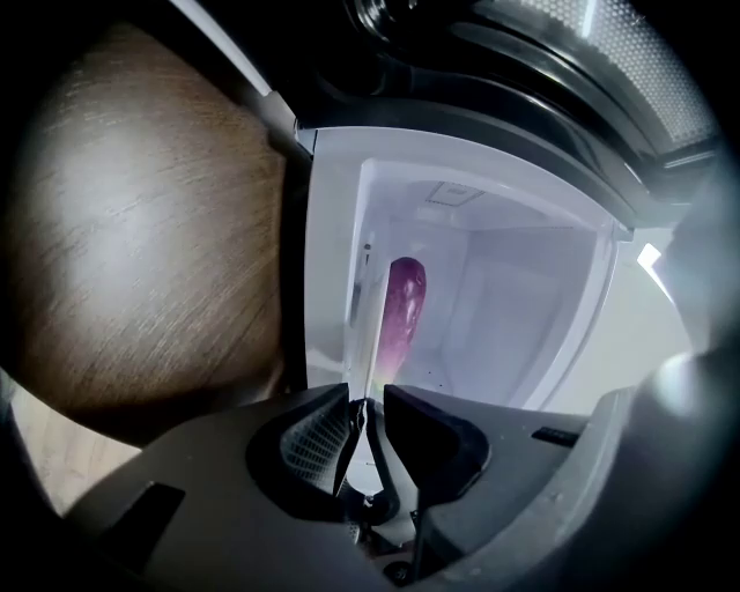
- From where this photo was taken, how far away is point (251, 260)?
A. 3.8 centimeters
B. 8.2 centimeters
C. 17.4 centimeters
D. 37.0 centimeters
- B. 8.2 centimeters
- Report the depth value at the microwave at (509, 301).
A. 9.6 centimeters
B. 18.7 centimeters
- B. 18.7 centimeters
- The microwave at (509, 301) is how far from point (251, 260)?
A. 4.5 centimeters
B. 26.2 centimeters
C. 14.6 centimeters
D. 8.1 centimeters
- B. 26.2 centimeters
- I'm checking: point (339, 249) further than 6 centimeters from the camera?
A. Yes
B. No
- A. Yes
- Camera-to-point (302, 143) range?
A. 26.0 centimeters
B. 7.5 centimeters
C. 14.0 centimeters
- B. 7.5 centimeters
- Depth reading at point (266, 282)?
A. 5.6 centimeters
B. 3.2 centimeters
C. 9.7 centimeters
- C. 9.7 centimeters
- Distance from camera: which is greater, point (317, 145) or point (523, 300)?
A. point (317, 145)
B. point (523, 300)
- B. point (523, 300)
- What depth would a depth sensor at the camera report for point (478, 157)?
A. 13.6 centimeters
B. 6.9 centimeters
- B. 6.9 centimeters
